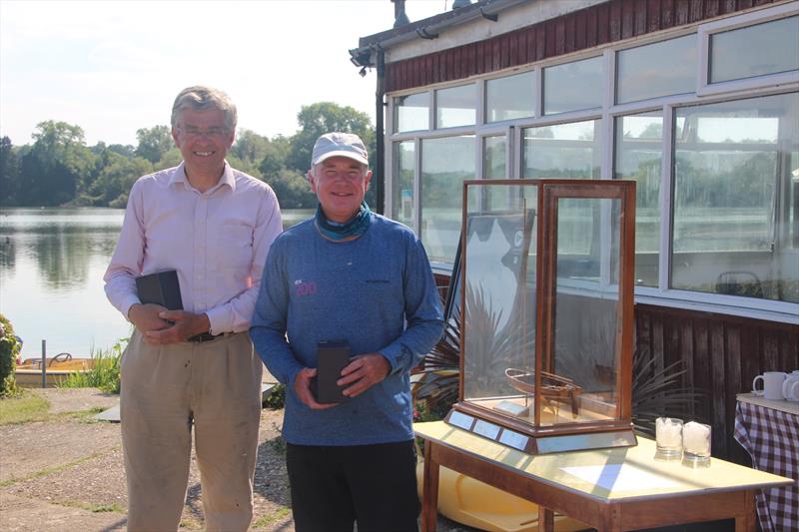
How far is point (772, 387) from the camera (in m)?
4.391
